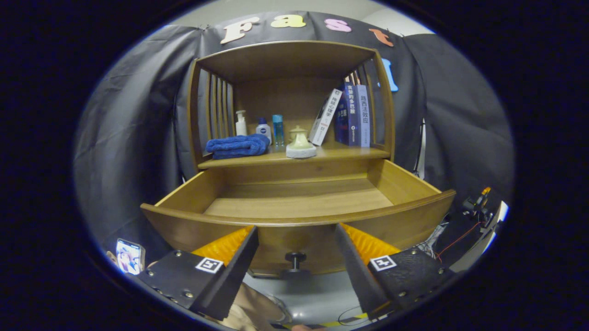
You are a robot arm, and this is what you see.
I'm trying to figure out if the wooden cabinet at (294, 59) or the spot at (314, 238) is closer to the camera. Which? the spot at (314, 238)
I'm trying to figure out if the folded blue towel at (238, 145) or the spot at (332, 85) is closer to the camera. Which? the folded blue towel at (238, 145)
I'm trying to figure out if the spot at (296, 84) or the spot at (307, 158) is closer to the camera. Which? the spot at (307, 158)
